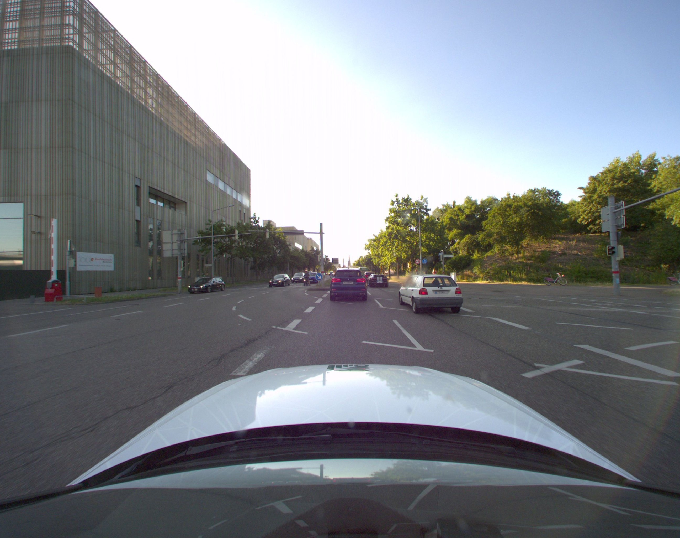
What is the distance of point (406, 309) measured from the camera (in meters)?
10.3

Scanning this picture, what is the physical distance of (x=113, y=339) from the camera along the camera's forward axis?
6.22 m

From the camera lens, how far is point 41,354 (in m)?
5.25

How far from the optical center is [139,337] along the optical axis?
6.40m

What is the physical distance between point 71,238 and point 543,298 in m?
35.6

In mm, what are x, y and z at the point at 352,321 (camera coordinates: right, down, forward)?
(233, 1642, 7890)

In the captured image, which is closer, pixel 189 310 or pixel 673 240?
pixel 189 310

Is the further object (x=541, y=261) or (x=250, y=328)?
(x=541, y=261)

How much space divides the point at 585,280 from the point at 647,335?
24076mm

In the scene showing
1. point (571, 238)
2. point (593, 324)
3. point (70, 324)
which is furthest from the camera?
point (571, 238)

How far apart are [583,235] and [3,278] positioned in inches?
2265

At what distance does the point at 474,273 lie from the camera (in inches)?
1384

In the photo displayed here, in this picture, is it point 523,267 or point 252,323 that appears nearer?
point 252,323

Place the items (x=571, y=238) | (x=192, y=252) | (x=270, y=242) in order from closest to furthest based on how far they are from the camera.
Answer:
1. (x=571, y=238)
2. (x=192, y=252)
3. (x=270, y=242)

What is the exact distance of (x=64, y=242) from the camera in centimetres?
2185

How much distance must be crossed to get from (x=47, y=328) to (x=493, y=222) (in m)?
39.4

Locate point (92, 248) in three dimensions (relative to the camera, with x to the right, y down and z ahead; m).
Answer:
(-23.46, -1.70, 23.62)

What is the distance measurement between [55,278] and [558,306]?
28957mm

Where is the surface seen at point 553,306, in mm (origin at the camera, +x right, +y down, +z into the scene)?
(8650, 1578, 10562)

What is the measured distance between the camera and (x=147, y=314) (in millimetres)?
10761

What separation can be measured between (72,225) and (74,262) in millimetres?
6202

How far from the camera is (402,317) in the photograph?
8.36 metres

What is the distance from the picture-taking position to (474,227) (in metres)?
47.6
